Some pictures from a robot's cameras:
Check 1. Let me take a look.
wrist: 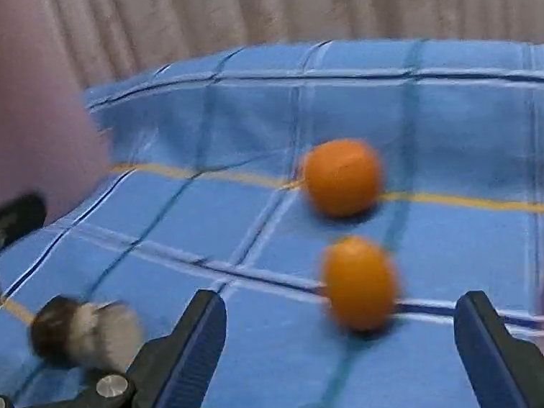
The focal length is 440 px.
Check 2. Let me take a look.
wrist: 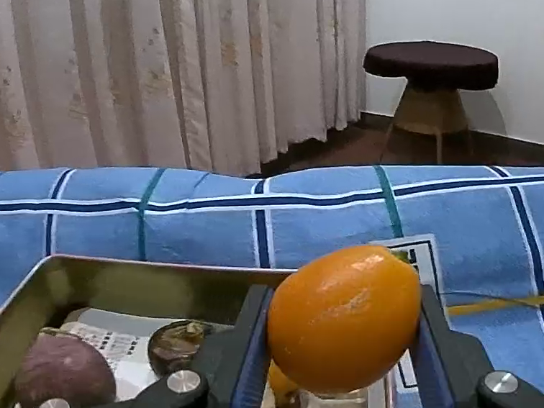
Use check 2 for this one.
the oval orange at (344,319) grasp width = 3.5 centimeters
